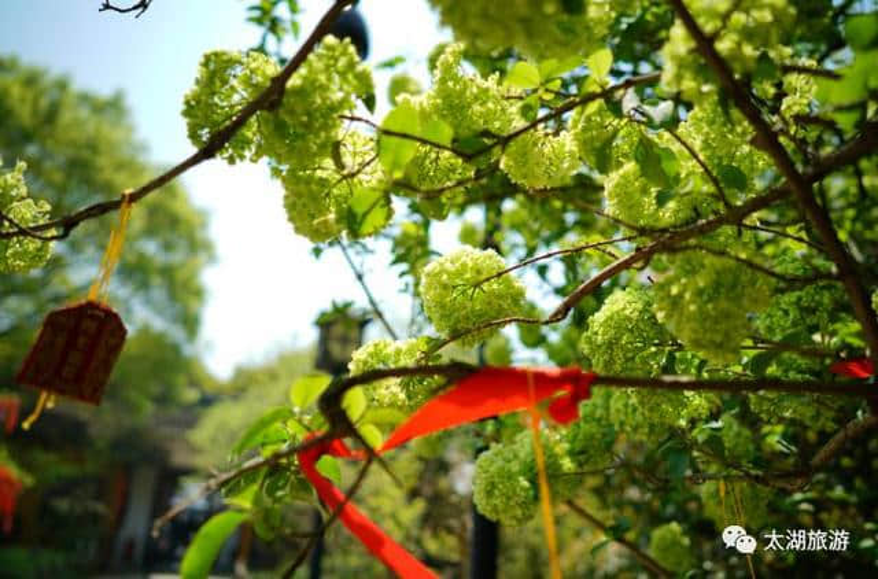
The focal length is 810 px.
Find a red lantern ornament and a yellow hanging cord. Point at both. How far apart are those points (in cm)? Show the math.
Red lantern ornament: pixel (80, 339), depth: about 68.5 cm
Yellow hanging cord: pixel (111, 253), depth: about 68.4 cm
Offset in the image plane: about 7.8 cm
Depth offset = 68.5 - 68.4 = 0.1 cm
Straight-line distance = sqrt(offset in the image plane^2 + depth offset^2) = sqrt(7.8^2 + 0.1^2) = 7.8 cm
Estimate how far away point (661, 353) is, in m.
0.73
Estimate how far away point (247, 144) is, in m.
0.61
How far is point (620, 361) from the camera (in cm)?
71.5
